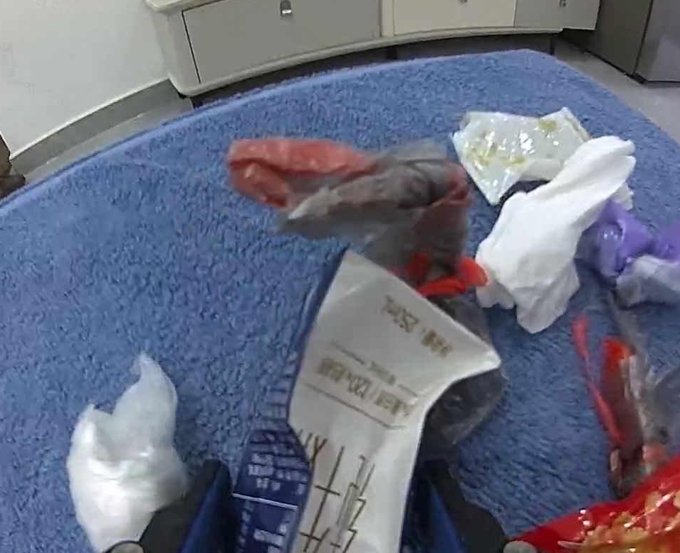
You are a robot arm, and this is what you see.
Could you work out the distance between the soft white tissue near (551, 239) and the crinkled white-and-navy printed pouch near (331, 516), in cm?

12.4 cm

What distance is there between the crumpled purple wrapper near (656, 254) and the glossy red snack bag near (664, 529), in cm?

11.0 cm

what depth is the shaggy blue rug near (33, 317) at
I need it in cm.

17.0 cm

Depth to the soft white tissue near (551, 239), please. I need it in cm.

15.0 cm

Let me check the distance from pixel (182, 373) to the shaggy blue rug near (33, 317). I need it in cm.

9.3 cm

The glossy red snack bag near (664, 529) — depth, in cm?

8.2 cm

